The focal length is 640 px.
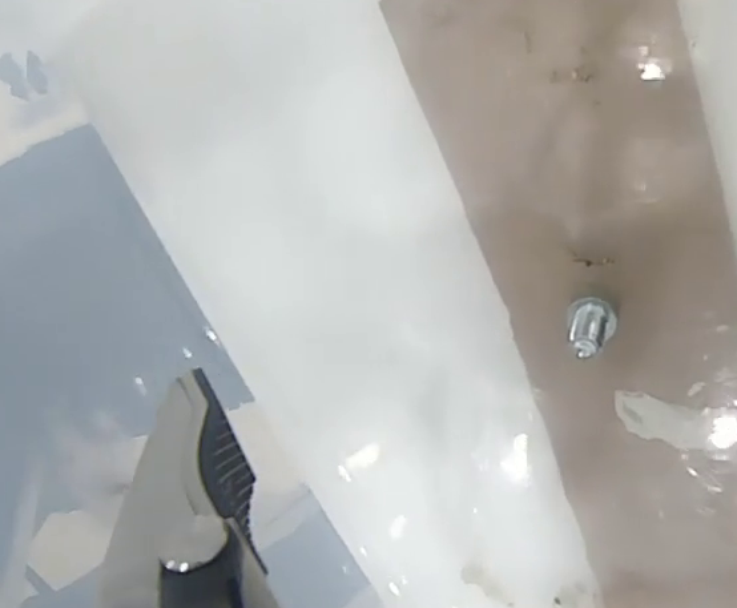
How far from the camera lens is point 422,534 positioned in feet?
0.685

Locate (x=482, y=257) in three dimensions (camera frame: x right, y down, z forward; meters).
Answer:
(0.030, -0.012, 0.158)

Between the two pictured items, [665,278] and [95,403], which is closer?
[665,278]

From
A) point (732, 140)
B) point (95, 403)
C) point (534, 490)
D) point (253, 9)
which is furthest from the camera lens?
point (95, 403)

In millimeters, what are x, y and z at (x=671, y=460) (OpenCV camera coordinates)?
(83, 43, 160)

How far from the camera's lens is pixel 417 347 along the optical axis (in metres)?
0.178

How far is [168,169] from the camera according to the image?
0.185 m

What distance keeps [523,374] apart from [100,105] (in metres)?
0.133

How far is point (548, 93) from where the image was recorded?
5.34 inches

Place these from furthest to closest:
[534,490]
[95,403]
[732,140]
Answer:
[95,403]
[534,490]
[732,140]

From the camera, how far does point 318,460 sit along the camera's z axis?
21.2 cm

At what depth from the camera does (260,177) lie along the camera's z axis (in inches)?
6.88

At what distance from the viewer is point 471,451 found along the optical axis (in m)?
0.186

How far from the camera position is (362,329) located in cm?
18.2

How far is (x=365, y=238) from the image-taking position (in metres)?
0.170

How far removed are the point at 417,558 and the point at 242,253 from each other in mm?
116

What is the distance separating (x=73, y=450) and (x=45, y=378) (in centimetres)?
3.3

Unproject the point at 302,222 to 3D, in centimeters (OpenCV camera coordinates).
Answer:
(-1.5, -2.1, 17.5)

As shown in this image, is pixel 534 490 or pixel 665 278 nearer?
pixel 665 278

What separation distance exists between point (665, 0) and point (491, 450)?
0.124 meters

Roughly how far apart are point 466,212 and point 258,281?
66 mm

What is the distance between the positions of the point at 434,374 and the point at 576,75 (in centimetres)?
8.8
